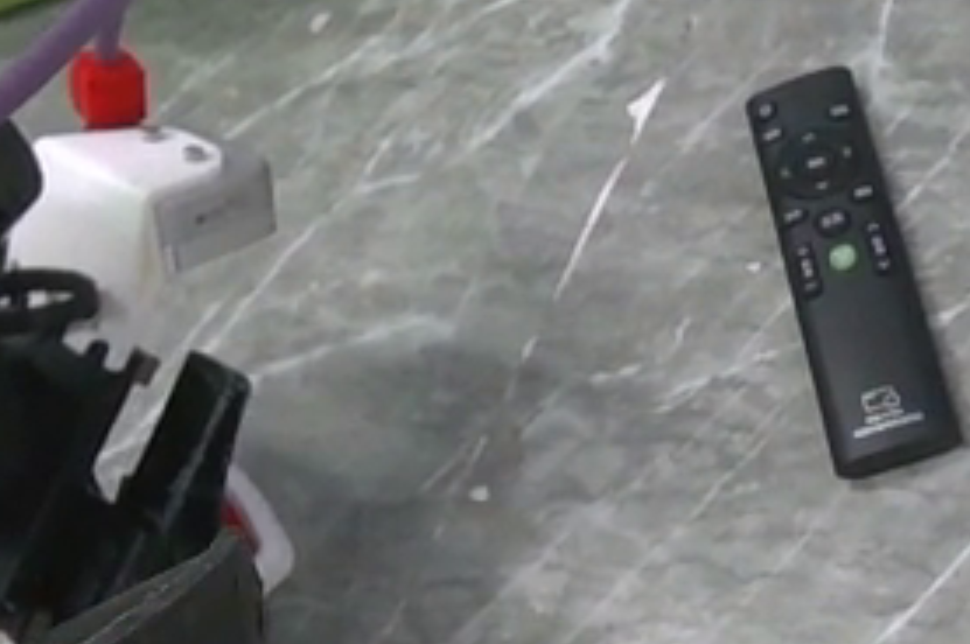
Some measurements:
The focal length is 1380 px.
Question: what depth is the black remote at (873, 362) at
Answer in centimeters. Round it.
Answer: 43

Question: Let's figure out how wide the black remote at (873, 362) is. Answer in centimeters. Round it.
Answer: 4

